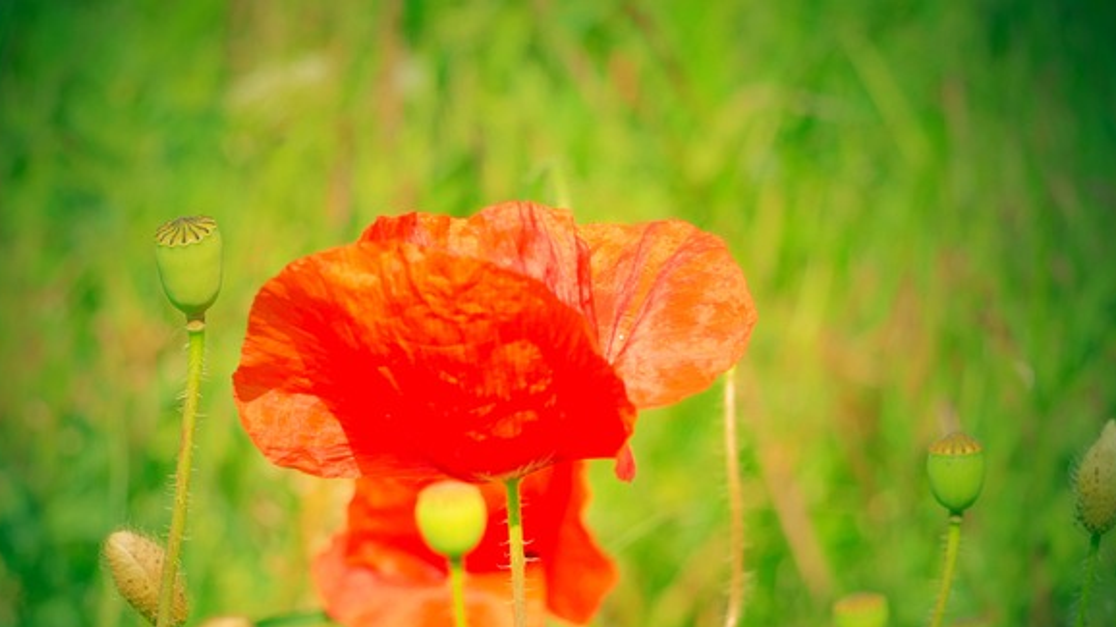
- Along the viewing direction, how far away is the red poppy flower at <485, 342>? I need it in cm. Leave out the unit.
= 32
